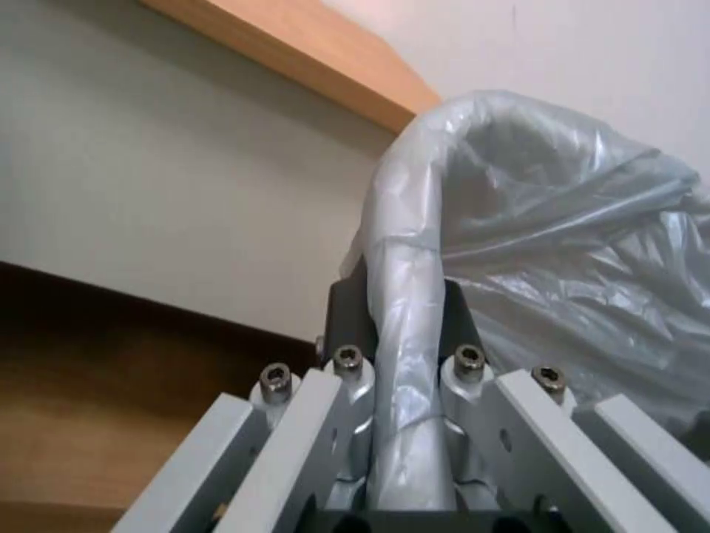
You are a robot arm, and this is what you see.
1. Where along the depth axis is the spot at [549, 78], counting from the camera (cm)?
57.2 cm
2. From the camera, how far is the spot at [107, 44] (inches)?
6.9 in
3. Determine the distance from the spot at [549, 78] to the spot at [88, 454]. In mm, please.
729 mm
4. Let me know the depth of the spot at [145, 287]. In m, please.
0.236 m
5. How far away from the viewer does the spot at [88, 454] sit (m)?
0.374 m
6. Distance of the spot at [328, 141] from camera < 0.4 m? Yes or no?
yes
